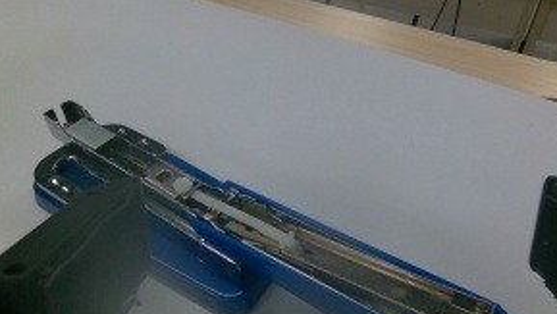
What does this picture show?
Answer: It shows an opened blue stapler with shiny metal parts on a white surface, seen between the dark fingers of a gripper.
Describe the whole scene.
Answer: A blue and silver stapler lies opened up on a plain white surface, with its metal inner parts showing. Dark gripper fingers come in from the left and right edges of the view. Along the top, a light wood-coloured strip borders the white surface, with a bit of the room beyond it.
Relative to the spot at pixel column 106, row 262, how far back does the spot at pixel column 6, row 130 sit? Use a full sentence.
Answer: The extra depth of the spot at pixel column 6, row 130 over the spot at pixel column 106, row 262 is 7.4 in.
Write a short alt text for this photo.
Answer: Open blue stapler on a white surface
